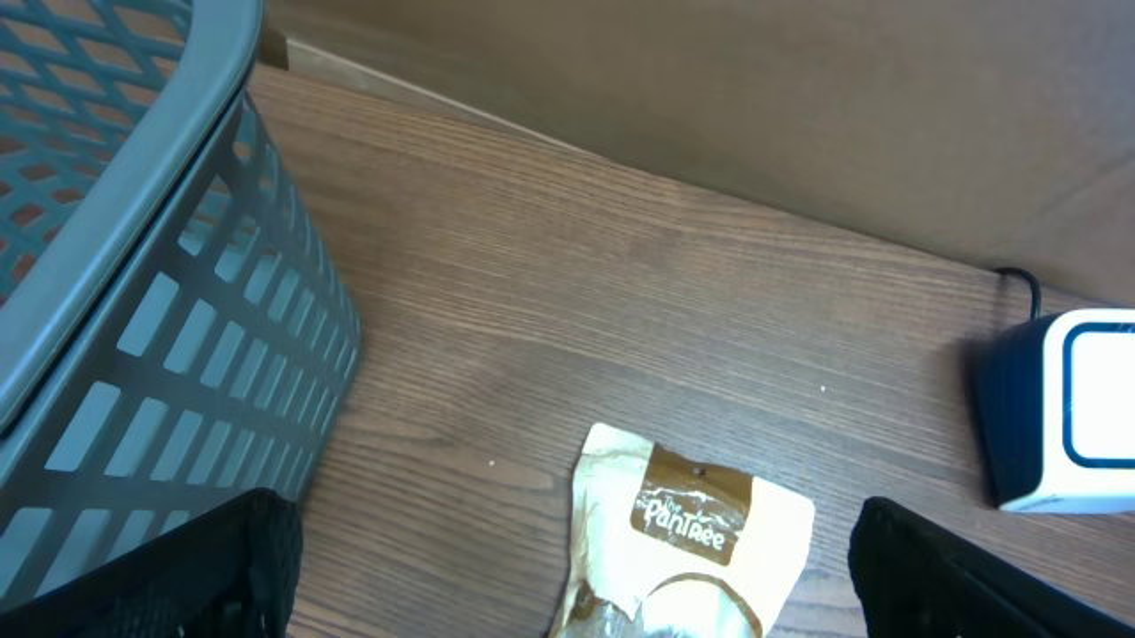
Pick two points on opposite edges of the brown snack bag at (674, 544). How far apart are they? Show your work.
True span ≈ 14.8 cm
Edges: (571, 529), (803, 563)
Span in pixels = √((803 − 571)² + (563 − 529)²) = 234 px
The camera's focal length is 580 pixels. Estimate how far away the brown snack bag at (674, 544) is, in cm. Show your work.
Distance = focal length × true span ÷ span in pixels = 580 × 14.8 ÷ 234 = 36.7 cm
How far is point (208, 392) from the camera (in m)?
0.216
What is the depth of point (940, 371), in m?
0.421
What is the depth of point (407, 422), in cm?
40.2
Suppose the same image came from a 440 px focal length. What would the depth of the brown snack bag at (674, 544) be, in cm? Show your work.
Distance = focal length × true span ÷ span in pixels = 440 × 14.8 ÷ 234 = 27.8 cm
